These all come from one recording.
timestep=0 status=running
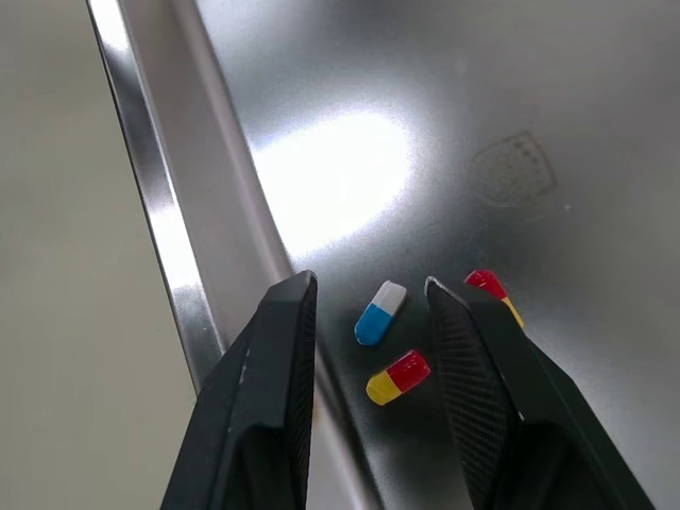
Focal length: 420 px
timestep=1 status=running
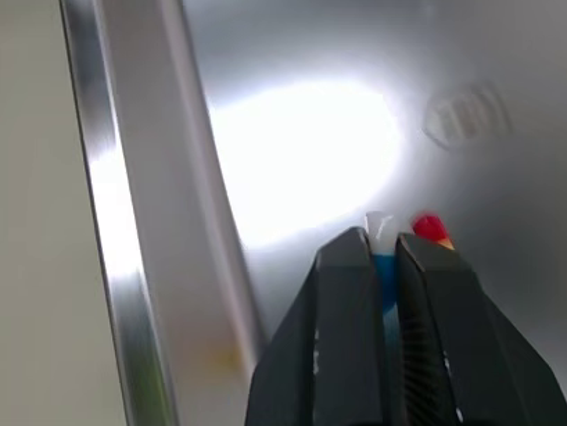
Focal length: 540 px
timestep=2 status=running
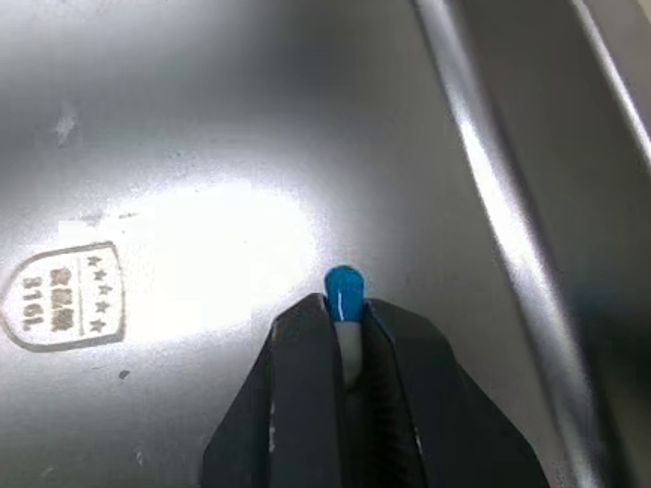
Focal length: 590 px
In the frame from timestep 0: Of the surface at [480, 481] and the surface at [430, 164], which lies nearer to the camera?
The surface at [480, 481].
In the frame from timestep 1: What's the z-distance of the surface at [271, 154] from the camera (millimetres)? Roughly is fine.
157 mm.
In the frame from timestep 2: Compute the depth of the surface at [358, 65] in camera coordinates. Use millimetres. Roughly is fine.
128 mm.
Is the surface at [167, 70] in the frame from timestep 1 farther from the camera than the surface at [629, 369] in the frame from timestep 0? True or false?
True.
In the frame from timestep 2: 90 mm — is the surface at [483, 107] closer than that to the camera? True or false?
False.
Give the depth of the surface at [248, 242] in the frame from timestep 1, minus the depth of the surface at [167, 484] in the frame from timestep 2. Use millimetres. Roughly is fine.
57 mm.
